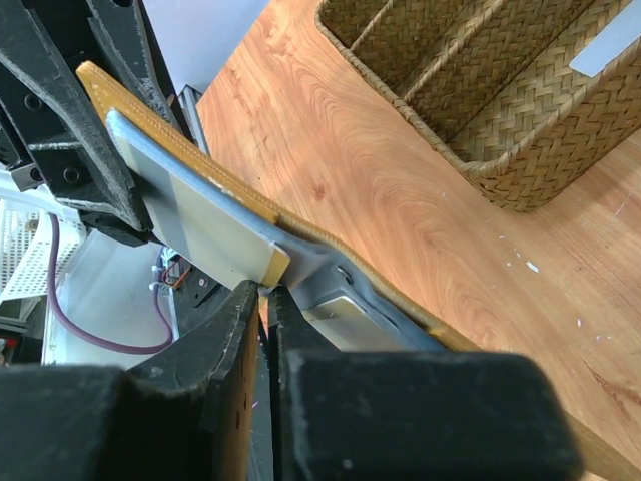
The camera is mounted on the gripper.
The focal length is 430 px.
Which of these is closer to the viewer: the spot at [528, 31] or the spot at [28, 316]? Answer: The spot at [528, 31]
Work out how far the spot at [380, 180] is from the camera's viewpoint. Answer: About 0.359m
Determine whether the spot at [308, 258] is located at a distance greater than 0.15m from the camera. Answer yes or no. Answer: No
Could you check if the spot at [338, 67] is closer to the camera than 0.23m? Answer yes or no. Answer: No
